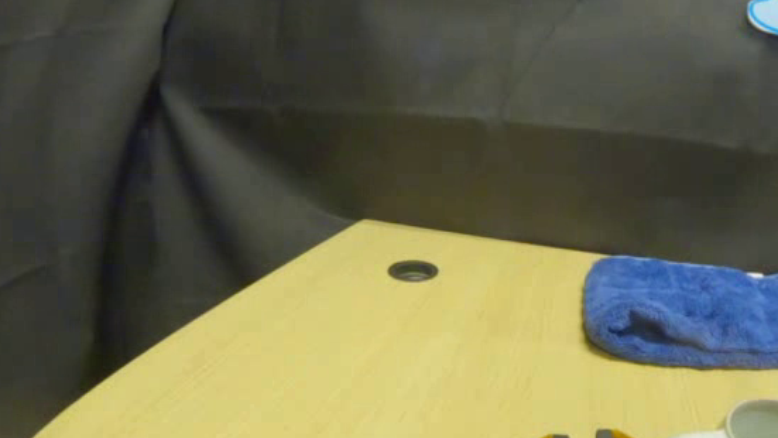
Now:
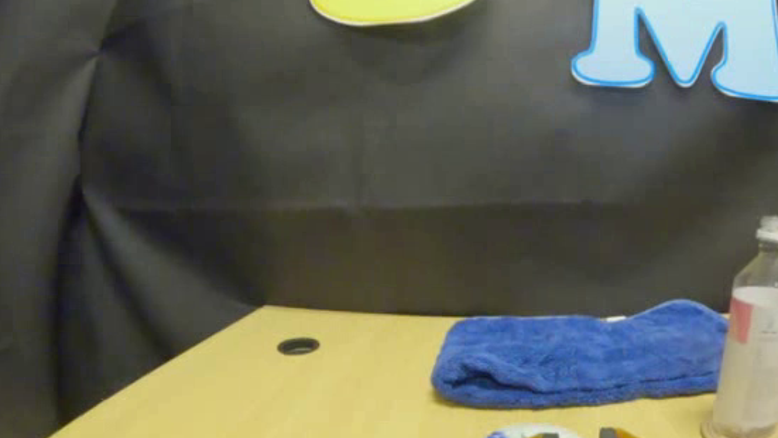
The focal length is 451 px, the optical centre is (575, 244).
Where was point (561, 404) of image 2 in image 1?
[726, 366]
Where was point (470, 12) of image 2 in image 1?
out of view
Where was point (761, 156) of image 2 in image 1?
out of view
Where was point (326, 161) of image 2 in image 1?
[468, 70]
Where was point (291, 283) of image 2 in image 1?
[400, 196]
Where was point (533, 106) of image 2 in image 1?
[702, 43]
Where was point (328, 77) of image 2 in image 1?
out of view
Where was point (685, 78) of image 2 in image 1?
out of view
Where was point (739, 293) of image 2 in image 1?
out of view
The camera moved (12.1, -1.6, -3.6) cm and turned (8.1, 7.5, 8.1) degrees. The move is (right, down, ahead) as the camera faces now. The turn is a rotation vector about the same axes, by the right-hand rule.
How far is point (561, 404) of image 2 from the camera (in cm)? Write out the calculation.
In image 1: (726, 366)
Lens distortion: too large to triangulate
Depth ≈ 42.1 cm
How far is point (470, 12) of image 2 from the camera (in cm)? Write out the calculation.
In image 1: out of view, so can't triangulate
Depth ≈ 57.4 cm
